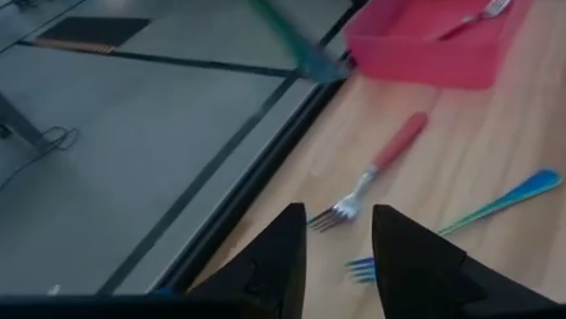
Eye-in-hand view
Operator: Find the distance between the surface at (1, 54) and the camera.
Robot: 403.9 centimetres
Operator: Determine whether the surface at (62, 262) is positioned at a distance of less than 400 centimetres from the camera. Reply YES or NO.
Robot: YES
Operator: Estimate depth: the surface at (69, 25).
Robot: 402.8 centimetres
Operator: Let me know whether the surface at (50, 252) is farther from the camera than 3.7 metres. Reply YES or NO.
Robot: NO
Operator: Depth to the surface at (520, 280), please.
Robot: 28.9 centimetres
